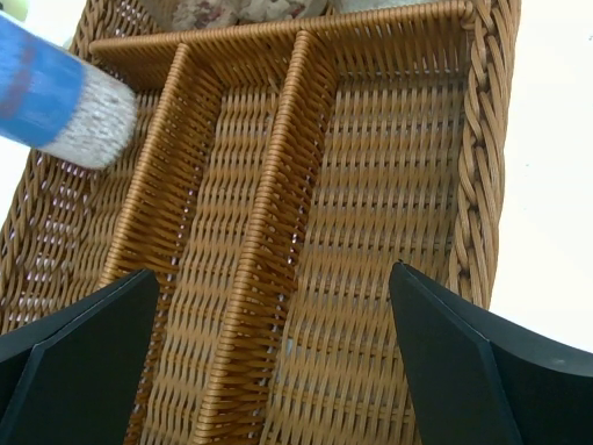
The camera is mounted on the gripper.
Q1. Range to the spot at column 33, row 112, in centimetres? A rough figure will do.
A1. Approx. 24 centimetres.

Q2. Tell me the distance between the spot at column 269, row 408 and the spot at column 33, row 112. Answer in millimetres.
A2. Approx. 202 millimetres.

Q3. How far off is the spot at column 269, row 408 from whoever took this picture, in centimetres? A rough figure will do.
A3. Approx. 24 centimetres.

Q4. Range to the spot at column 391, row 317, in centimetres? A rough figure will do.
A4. Approx. 23 centimetres.

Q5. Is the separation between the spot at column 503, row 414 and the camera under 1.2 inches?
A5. No.

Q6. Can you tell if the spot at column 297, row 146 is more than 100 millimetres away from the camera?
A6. Yes.

